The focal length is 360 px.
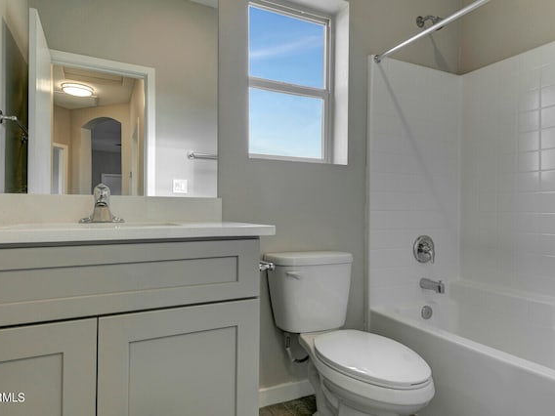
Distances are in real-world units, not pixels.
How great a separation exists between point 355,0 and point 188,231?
1.76m

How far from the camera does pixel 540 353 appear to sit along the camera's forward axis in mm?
1792

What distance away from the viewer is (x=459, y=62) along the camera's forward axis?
8.08 feet

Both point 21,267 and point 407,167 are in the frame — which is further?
point 407,167

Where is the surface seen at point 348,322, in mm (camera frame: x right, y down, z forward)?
(394, 640, 2018)

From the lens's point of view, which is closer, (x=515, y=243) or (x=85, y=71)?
(x=85, y=71)

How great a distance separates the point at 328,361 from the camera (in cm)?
135

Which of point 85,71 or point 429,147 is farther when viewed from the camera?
point 429,147

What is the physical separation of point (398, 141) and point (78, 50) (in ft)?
5.56

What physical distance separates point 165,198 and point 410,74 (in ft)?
5.40

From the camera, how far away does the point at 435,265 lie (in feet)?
7.48

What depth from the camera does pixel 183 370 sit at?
1.01m

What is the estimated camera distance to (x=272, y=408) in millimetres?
1767

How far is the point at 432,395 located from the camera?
1235 millimetres

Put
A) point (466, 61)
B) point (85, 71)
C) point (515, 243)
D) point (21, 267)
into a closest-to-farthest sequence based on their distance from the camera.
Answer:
point (21, 267) < point (85, 71) < point (515, 243) < point (466, 61)

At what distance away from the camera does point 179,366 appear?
1006 mm

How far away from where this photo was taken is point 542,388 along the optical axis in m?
1.22

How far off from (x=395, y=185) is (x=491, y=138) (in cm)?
66

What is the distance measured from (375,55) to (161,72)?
123 cm

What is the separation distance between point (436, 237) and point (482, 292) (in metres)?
0.40

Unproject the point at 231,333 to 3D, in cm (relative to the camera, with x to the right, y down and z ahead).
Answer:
(-14, 38, 109)

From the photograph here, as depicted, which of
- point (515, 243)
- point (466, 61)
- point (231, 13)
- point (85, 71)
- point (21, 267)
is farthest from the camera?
point (466, 61)

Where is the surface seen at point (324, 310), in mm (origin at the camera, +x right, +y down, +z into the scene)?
(220, 475, 1682)
